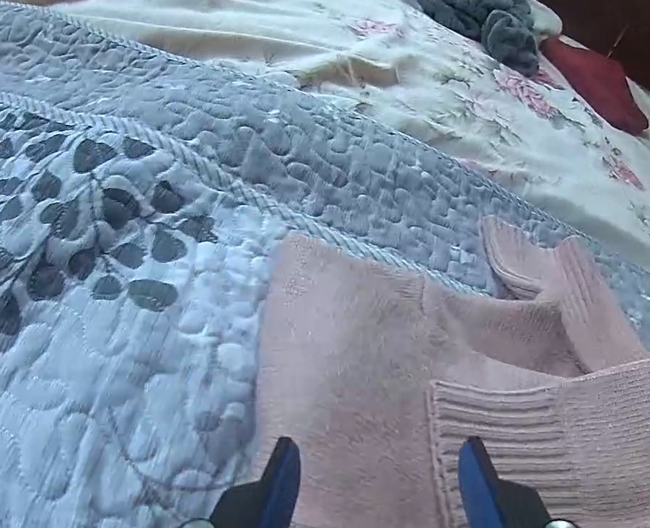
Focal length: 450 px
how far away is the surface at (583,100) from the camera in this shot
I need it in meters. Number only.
0.913

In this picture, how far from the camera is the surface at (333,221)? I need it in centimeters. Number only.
30.3

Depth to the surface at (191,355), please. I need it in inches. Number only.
7.3

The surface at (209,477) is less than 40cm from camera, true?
Yes.

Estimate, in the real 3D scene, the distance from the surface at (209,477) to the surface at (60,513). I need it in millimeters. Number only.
61

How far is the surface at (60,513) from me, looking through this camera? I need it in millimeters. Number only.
116

